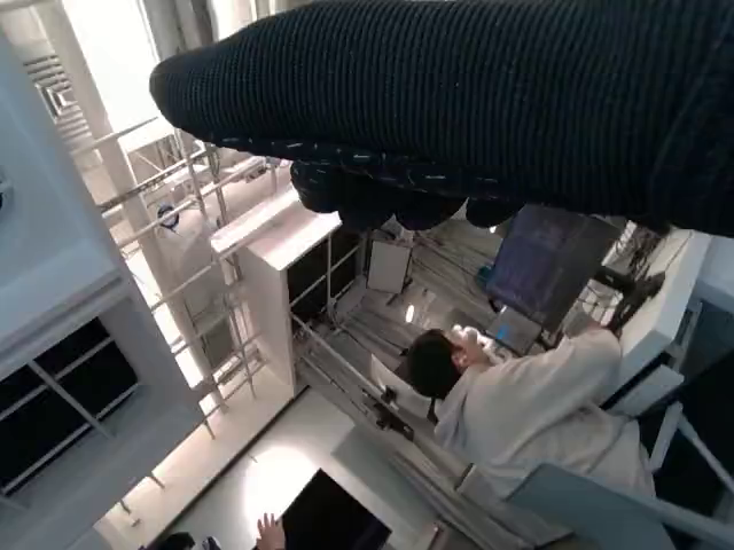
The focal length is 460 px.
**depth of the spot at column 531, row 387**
115.2 cm

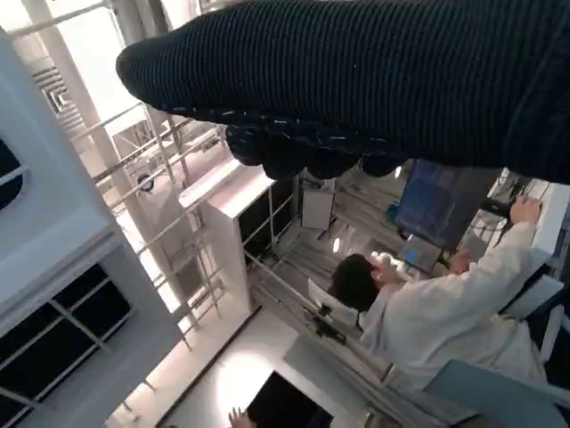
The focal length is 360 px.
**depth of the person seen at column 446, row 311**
101.8 cm

